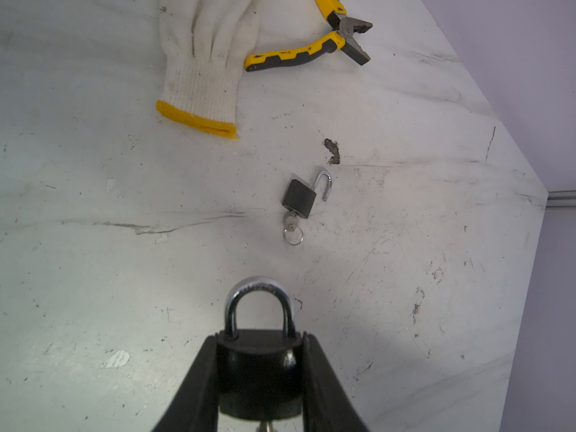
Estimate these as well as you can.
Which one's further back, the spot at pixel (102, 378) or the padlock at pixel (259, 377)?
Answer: The spot at pixel (102, 378)
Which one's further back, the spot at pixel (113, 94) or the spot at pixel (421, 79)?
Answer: The spot at pixel (421, 79)
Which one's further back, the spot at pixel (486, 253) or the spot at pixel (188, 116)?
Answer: The spot at pixel (486, 253)
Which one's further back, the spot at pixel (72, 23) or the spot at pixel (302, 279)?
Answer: The spot at pixel (302, 279)
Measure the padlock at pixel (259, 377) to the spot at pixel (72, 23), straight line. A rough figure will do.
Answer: ~25 cm
